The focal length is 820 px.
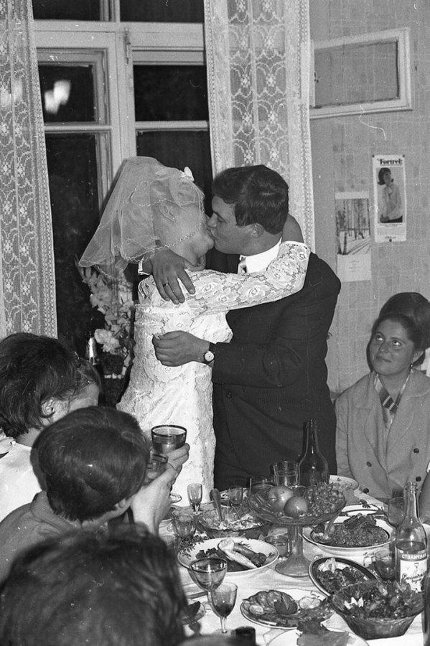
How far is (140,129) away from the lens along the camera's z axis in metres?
3.83

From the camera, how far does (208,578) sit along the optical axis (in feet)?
5.89

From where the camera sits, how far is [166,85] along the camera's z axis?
3.85 metres

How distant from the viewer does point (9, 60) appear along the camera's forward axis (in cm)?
332

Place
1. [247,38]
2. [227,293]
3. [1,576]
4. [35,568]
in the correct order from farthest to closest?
[247,38], [227,293], [1,576], [35,568]

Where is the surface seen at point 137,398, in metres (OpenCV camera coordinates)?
(-0.25, 0.25, 2.69)

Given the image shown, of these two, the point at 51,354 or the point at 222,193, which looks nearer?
the point at 51,354

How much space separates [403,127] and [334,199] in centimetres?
48

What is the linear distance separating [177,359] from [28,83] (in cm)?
151

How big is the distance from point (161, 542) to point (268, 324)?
5.88 ft

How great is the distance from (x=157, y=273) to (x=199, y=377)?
1.24ft

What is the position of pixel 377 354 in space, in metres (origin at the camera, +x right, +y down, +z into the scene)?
(0.63, 0.12, 3.17)

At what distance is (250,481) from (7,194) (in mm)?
1692

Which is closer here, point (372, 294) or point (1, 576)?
point (1, 576)

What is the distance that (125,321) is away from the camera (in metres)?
3.64

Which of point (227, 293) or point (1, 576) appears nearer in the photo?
point (1, 576)

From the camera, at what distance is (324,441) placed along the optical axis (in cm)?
293

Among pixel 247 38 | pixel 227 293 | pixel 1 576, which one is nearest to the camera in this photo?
pixel 1 576

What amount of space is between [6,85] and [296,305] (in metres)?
1.56

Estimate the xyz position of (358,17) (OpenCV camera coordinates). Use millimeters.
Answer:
(656, -1396, 3760)

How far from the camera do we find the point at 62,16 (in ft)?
11.9

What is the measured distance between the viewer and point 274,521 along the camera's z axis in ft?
6.67

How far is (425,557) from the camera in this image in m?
1.88
